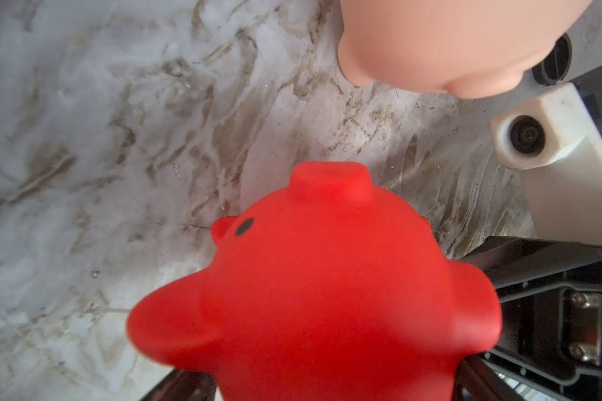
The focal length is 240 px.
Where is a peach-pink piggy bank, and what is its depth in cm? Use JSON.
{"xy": [460, 47], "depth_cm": 8.2}
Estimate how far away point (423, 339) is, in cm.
6.6
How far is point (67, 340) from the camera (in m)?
0.121
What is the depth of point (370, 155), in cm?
15.7
